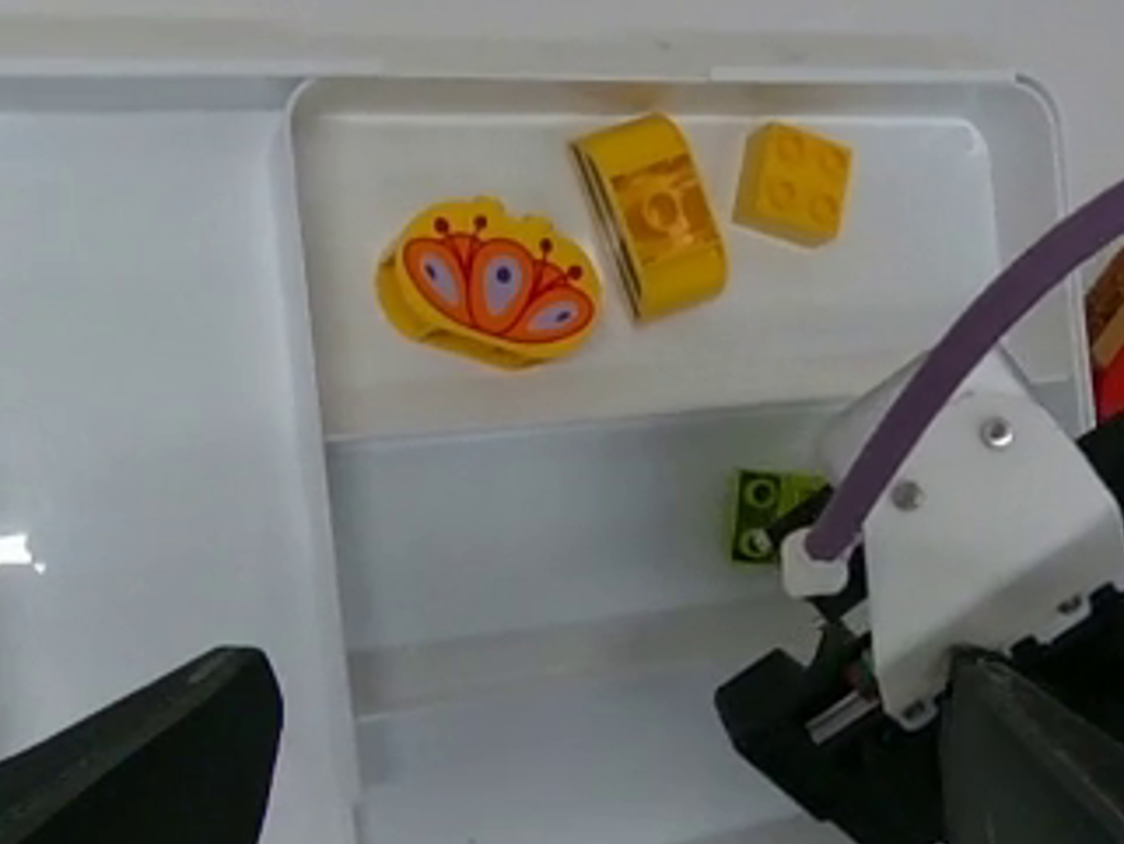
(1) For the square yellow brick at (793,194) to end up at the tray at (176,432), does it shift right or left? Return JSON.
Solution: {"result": "left"}
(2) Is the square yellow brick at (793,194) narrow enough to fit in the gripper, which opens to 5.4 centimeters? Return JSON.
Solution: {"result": true}
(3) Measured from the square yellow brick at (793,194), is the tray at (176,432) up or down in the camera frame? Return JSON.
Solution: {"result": "down"}
